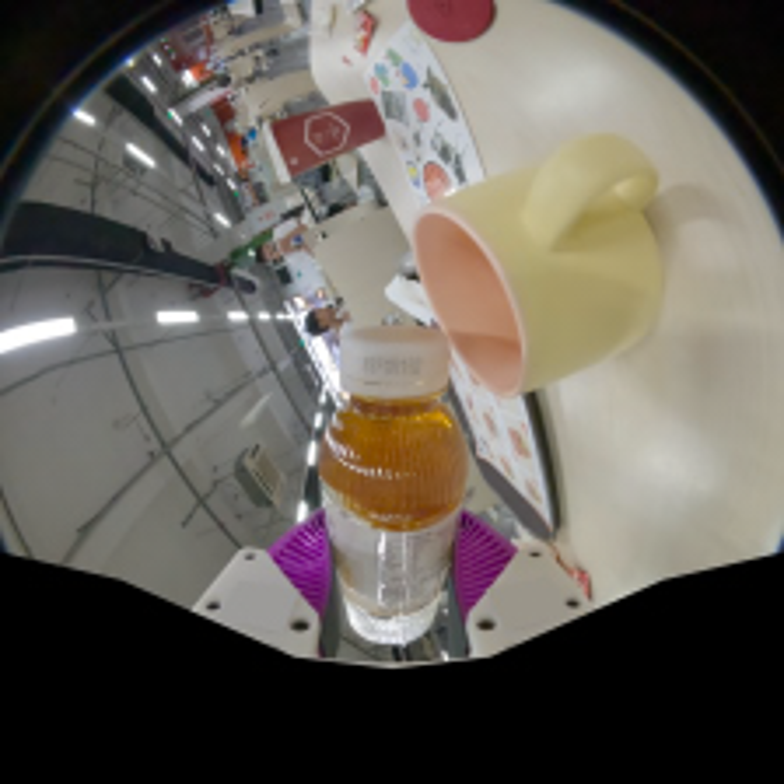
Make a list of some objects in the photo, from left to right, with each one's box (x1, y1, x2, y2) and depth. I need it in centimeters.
- yellow mug: [413, 133, 662, 396]; 7.8 cm
- red round object: [424, 161, 452, 200]; 23.5 cm

